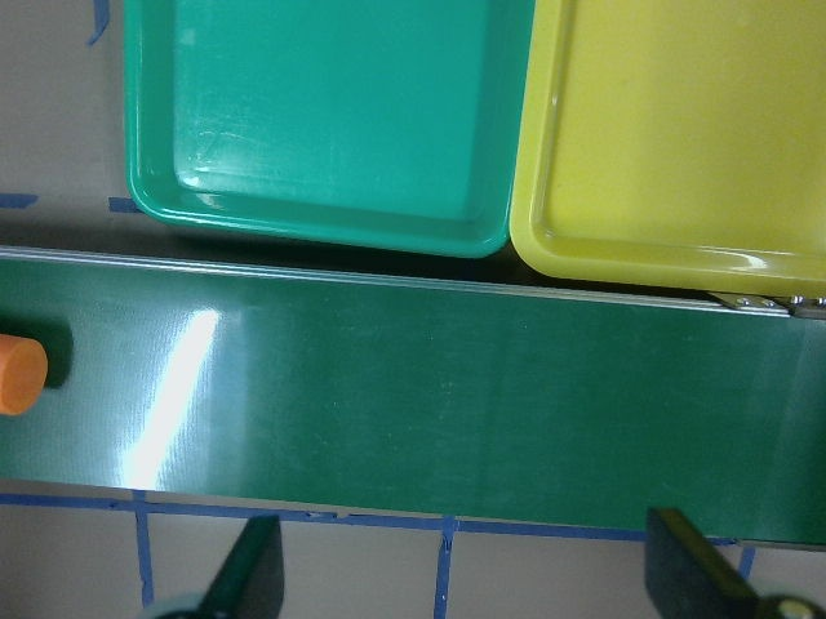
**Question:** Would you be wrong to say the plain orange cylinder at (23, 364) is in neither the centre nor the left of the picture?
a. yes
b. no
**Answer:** a

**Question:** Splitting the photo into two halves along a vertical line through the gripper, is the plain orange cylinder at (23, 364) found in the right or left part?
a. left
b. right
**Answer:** a

